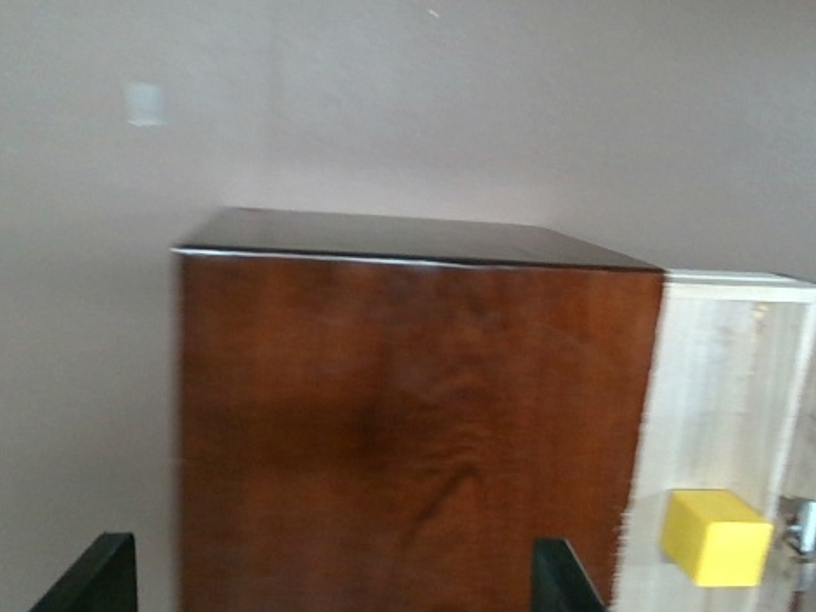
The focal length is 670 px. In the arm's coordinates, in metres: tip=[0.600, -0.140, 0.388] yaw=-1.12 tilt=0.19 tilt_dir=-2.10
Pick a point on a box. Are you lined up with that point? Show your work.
Box: at (390, 448)
Where the gripper would land: (319, 334)
Offset right in the image ≈ 0.035 m
Offset up in the image ≈ -0.065 m
Image right, in the arm's axes = (cos(yaw), sin(yaw)) = (cos(-1.12), sin(-1.12)) = (0.436, -0.900)
Image up, in the arm's axes = (-sin(yaw), cos(yaw)) = (0.900, 0.436)
Move = offset right × image right + offset up × image up = 0.035 × (0.436, -0.900) + (-0.065) × (0.900, 0.436) = (-0.043, -0.060) m
New position = tip + move = (0.600, -0.140) + (-0.043, -0.060) = (0.557, -0.200) m
Length of the move = √((-0.043)² + (-0.060)²) = 0.074 m
Lined up (within 0.02 m)? 0.074 ≥ 0.02, so no
